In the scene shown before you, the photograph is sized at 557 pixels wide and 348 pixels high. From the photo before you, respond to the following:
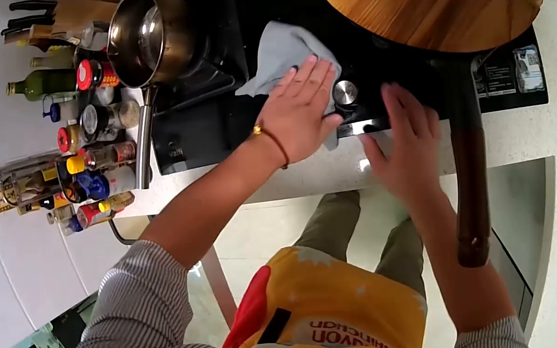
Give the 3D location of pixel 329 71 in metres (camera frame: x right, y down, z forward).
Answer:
(0.075, -0.158, 0.415)

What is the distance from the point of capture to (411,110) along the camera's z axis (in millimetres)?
341

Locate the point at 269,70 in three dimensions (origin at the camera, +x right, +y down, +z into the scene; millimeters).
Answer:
(-16, -166, 441)

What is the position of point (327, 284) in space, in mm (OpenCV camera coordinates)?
(105, 246, 596)

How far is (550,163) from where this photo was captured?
337mm

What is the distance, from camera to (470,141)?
213mm

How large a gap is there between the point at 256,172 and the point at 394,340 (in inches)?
18.03

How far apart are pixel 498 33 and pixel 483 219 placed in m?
0.187

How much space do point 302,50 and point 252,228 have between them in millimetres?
1348

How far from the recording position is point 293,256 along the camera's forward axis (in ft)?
2.310

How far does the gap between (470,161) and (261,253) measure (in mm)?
1699

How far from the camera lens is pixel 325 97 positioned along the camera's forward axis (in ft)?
1.338

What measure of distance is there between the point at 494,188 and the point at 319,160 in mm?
1271

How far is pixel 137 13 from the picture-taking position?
452 mm

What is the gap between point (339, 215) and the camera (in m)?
0.945

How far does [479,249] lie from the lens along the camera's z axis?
0.659ft

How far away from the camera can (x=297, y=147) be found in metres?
0.403

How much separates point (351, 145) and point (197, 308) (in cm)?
235.1
